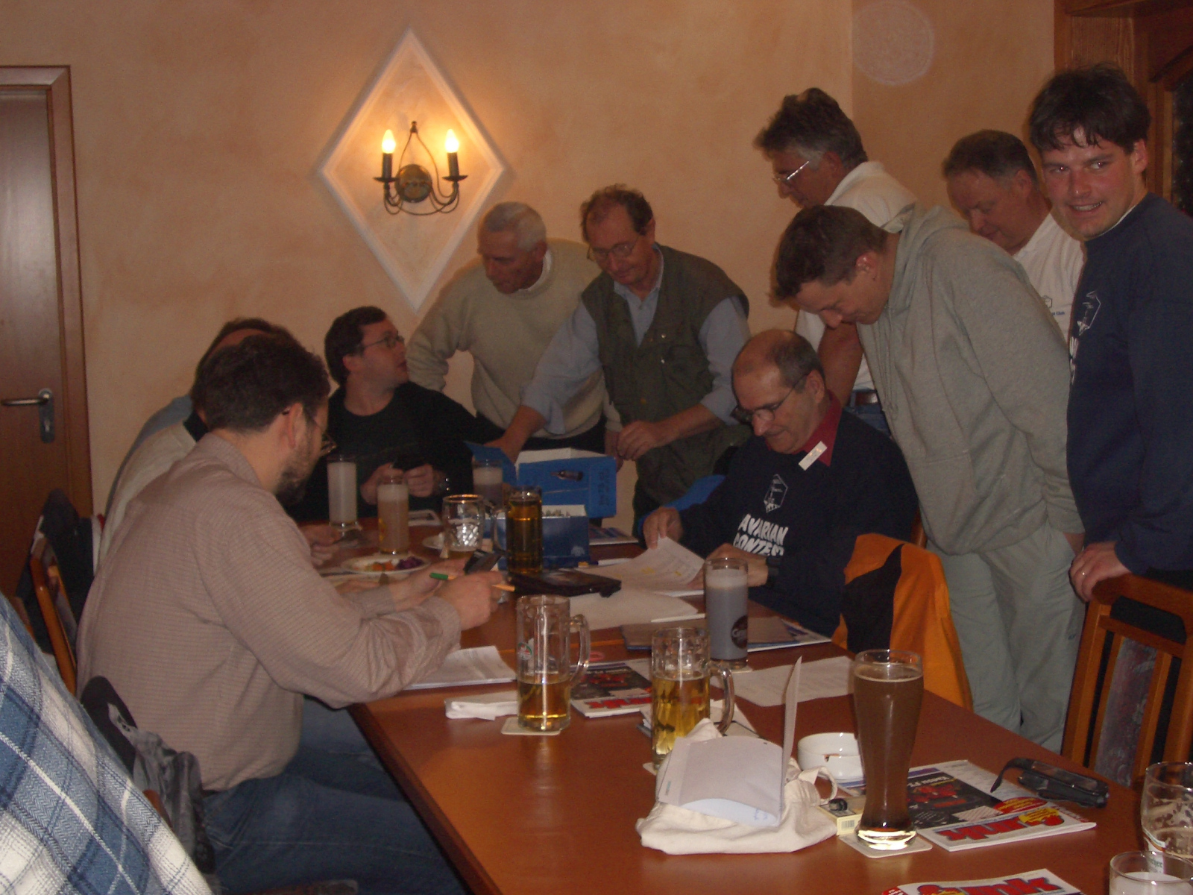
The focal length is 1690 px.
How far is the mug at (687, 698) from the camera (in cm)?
243.8
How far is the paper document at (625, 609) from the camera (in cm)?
350.2
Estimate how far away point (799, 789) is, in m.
2.177
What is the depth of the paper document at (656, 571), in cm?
385.7
